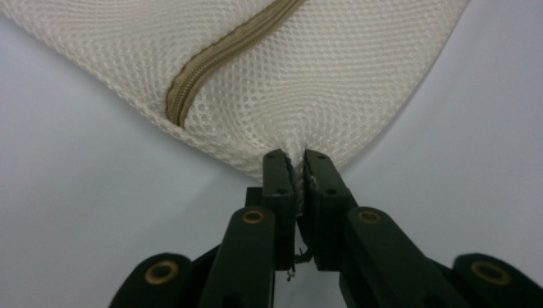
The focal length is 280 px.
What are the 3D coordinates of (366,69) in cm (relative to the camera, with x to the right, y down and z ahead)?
(4.4, -3.9, 12.9)

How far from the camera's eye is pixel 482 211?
0.123 metres

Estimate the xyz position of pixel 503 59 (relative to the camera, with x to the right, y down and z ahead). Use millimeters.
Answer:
(123, -50, 146)

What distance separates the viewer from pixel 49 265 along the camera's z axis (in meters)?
0.108

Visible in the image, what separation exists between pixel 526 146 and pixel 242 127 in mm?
135

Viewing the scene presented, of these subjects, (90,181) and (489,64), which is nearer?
(90,181)

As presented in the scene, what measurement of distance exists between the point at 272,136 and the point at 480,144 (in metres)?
0.103

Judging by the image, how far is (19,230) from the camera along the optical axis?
4.38 inches

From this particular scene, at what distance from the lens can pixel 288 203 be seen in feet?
0.240

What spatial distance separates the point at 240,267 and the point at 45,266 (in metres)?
0.101

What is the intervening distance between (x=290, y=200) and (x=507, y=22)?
17.1 centimetres

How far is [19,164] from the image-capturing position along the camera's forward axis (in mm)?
119

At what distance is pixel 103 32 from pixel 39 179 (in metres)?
0.068

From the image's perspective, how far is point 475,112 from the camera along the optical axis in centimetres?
13.7

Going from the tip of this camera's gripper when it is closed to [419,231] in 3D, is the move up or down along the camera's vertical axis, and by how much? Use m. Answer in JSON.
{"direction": "down", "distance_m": 0.026}

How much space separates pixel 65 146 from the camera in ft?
0.402

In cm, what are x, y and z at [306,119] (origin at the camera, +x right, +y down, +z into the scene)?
(1.4, -1.4, 11.1)

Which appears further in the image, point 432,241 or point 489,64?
point 489,64

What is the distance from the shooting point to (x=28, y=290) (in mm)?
105

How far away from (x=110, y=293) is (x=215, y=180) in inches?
2.34

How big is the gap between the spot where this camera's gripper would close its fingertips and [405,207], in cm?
5.3

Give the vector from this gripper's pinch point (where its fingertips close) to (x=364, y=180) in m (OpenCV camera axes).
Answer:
(0.028, 0.003, 0.000)

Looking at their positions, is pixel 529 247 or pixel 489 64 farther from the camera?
pixel 489 64

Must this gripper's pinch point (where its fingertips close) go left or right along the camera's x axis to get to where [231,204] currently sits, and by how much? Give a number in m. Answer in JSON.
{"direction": "left", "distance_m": 0.026}

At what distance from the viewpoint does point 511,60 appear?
14.5 cm
